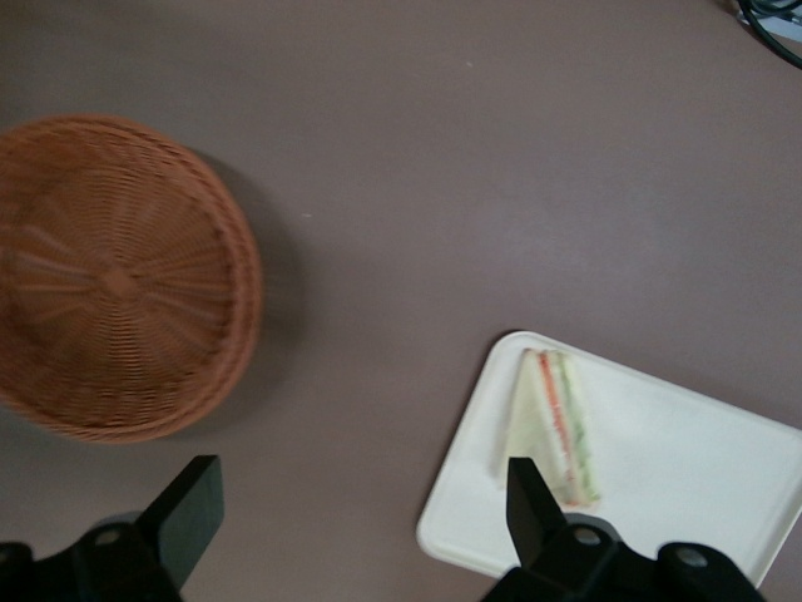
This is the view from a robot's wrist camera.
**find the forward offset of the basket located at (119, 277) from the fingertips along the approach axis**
313 mm

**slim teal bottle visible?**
no

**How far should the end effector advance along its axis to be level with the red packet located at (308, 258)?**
no red packet visible

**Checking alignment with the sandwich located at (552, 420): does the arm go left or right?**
right

